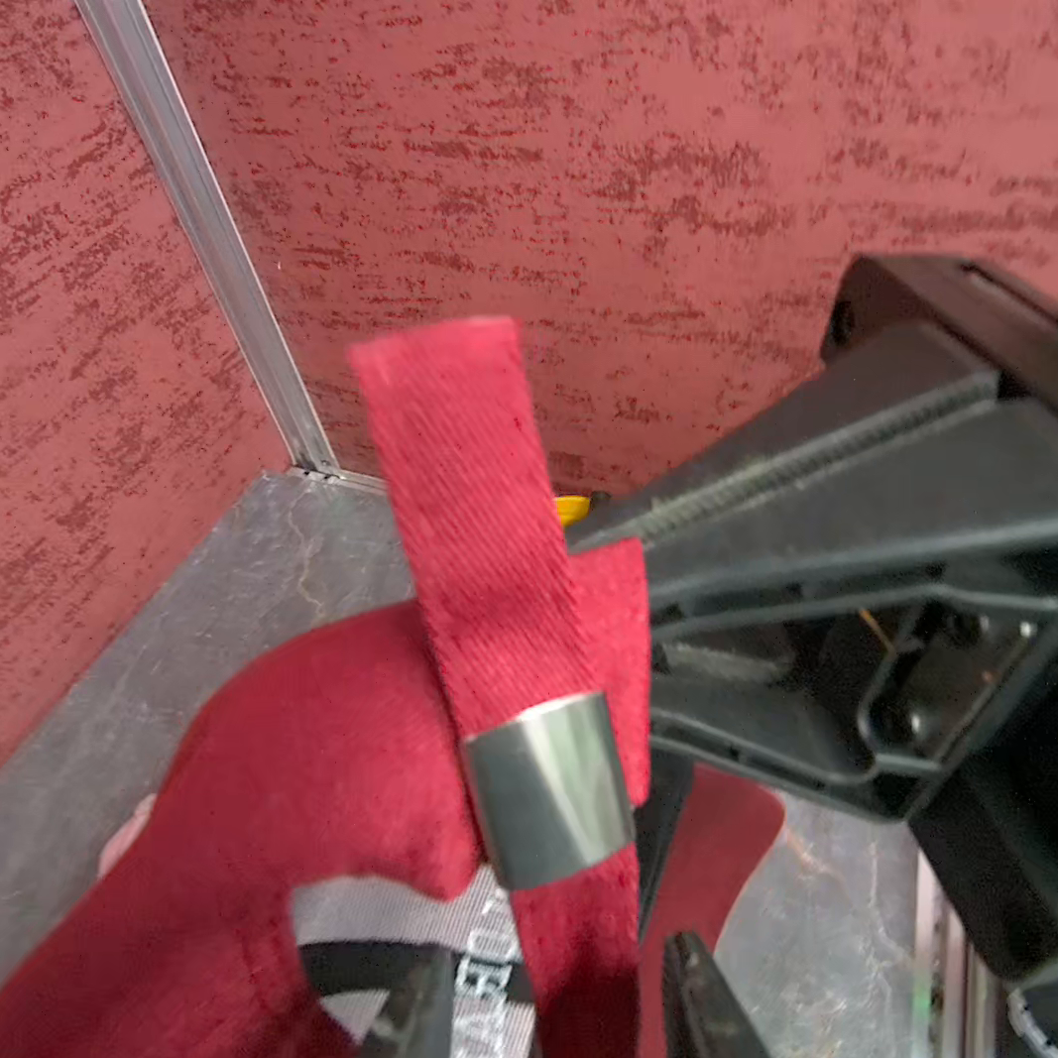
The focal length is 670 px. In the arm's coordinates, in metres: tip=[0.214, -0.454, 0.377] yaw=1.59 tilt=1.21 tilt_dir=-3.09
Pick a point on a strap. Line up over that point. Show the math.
Strap: at (469, 497)
Going straight down, the gripper lands at: (558, 968)
Gap right in the picture ~ -0.004 m
Gap up in the picture ~ 0.031 m
Picture right, in the arm's axes = (cos(yaw), sin(yaw)) = (cos(1.59), sin(1.59)) = (-0.019, 1.000)
Picture up, in the arm's axes = (-sin(yaw), cos(yaw)) = (-1.000, -0.019)
Move = gap right * picture right + gap up * picture up = -0.004 * (-0.019, 1.000) + 0.031 * (-1.000, -0.019) = (-0.031, -0.005) m
Target = tip + move = (0.214, -0.454) + (-0.031, -0.005) = (0.183, -0.459) m
Length of the move = sqrt((-0.031)**2 + (-0.005)**2) = 0.031 m
Already lined up (within 0.02 m)? 0.031 >= 0.02, so no
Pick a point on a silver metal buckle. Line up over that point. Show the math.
Silver metal buckle: at (546, 790)
Going straight down, the gripper lands at: (558, 968)
Gap right in the picture ~ 0.002 m
Gap up in the picture ~ 0.010 m
Picture right, in the arm's axes = (cos(yaw), sin(yaw)) = (cos(1.59), sin(1.59)) = (-0.019, 1.000)
Picture up, in the arm's axes = (-sin(yaw), cos(yaw)) = (-1.000, -0.019)
Move = gap right * picture right + gap up * picture up = 0.002 * (-0.019, 1.000) + 0.010 * (-1.000, -0.019) = (-0.010, 0.002) m
Target = tip + move = (0.214, -0.454) + (-0.010, 0.002) = (0.204, -0.452) m
Length of the move = sqrt((-0.010)**2 + 0.002**2) = 0.010 m
Already lined up (within 0.02 m)? 0.010 < 0.02, so yes
